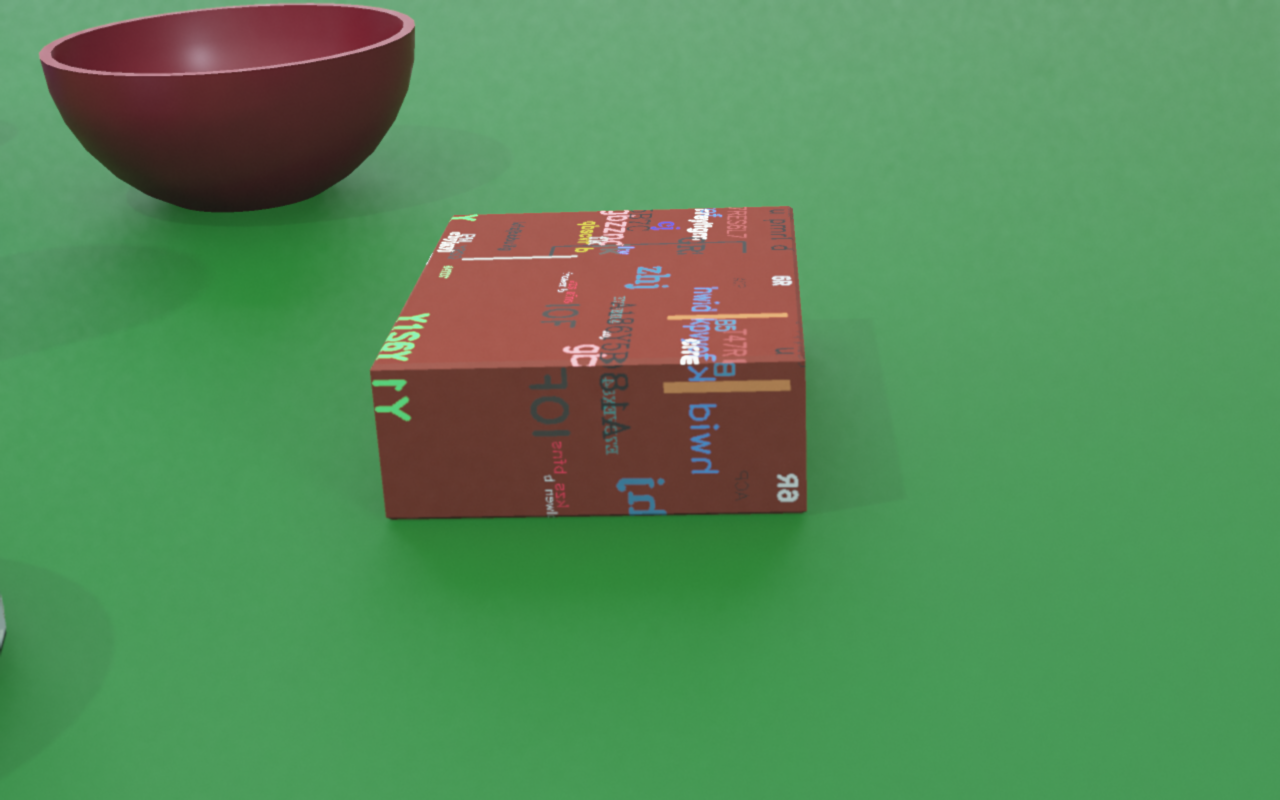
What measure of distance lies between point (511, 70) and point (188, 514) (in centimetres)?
36.2

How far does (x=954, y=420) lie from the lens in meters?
0.33

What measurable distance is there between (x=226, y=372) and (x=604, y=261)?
0.09 m

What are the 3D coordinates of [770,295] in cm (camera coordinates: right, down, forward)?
(2.3, -1.8, 31.4)

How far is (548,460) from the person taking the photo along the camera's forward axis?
29.6 centimetres

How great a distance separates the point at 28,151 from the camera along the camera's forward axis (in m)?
0.56

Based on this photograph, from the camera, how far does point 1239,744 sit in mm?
230

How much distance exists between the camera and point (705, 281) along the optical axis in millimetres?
323

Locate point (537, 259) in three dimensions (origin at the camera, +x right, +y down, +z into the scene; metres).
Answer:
(-0.020, -0.027, 0.340)

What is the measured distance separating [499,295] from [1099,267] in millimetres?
158

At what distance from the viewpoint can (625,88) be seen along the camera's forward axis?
1.985ft

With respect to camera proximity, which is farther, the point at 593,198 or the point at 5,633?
the point at 593,198

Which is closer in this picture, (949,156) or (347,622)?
(347,622)

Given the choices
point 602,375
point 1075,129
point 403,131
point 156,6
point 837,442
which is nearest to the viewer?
point 602,375

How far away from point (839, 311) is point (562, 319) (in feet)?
0.33

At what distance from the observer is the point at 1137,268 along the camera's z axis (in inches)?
16.01

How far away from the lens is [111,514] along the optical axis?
0.31 meters
